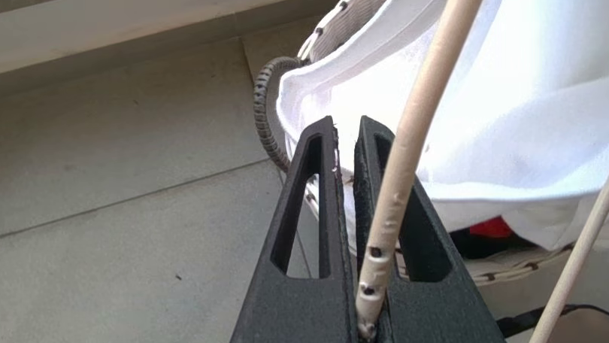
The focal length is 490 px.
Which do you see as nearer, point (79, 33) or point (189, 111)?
point (79, 33)

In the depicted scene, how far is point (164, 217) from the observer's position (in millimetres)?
829

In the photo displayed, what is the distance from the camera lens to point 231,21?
849 mm

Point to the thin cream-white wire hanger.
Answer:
(422, 103)

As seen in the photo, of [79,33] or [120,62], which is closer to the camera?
[79,33]

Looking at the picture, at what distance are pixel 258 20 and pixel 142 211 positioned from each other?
1.290 ft

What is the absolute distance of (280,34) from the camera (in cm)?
90.4

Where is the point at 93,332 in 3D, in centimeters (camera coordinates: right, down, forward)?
(-33.9, 25.9, 78.6)

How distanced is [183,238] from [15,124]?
0.369 m

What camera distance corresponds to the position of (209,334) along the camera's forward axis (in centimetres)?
78.8

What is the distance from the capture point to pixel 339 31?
0.566m

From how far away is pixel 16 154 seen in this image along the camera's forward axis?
847 mm

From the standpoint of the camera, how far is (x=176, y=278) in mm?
806

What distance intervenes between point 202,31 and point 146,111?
174 millimetres

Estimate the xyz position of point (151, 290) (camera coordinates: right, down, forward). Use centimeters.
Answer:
(-25.1, 19.5, 80.2)

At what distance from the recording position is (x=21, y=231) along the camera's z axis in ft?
2.687

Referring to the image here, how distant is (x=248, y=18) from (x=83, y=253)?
0.491 meters

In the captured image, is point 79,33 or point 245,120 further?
point 245,120
